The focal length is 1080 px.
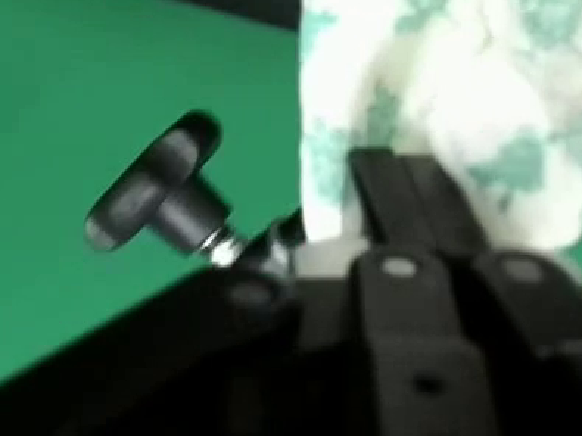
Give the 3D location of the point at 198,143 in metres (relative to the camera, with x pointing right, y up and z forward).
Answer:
(-0.037, 0.029, 0.423)

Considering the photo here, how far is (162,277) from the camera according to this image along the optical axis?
715 mm

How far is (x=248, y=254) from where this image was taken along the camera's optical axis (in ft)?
1.45

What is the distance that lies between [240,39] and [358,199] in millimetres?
527

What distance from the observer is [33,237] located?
0.72m

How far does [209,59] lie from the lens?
2.298ft

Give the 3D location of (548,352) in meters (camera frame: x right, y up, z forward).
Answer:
(0.025, -0.013, 0.112)

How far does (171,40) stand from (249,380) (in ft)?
1.93

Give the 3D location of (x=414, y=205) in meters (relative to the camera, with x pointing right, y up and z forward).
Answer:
(0.017, 0.002, 0.150)

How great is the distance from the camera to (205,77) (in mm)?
719

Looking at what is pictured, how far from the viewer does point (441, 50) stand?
0.17 m

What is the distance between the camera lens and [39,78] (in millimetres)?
754

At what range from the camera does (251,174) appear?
69.7cm

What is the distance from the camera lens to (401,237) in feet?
0.46
